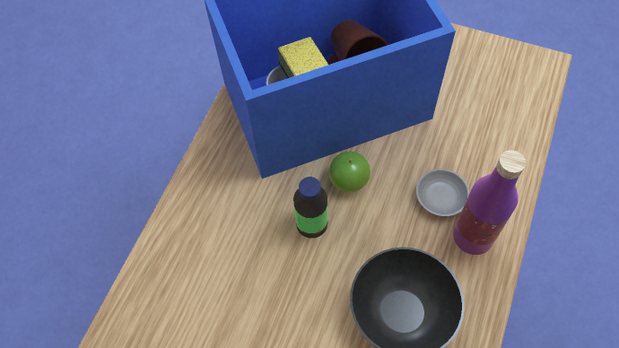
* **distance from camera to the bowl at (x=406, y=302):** 901 millimetres.
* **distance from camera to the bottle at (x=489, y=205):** 805 millimetres.
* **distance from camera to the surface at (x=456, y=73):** 1090 millimetres.
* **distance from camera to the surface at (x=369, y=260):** 876 millimetres.
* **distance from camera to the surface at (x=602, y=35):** 1885 millimetres.
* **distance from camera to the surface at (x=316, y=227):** 920 millimetres.
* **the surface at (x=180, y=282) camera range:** 928 millimetres.
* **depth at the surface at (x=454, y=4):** 1958 millimetres.
